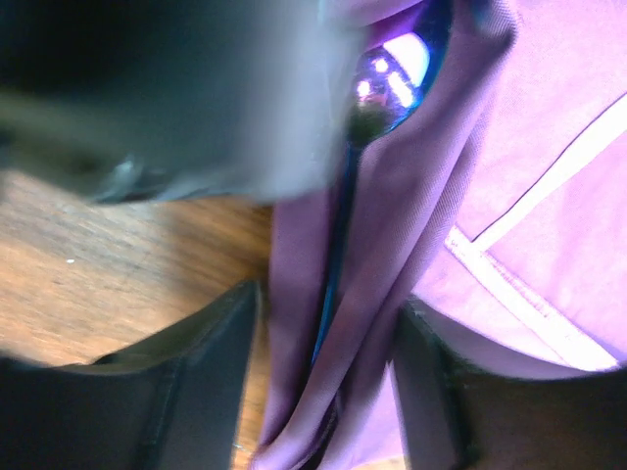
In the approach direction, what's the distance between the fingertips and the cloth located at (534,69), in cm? That'd be 5.2cm.
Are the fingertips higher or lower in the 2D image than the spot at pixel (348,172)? The fingertips are lower in the 2D image.
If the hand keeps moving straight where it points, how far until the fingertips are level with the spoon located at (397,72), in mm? Looks like 33mm.
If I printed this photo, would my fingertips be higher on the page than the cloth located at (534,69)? No.
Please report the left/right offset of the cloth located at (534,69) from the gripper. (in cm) Just about 7.7cm to the right.
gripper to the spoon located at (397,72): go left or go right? Pretty sure it's right.
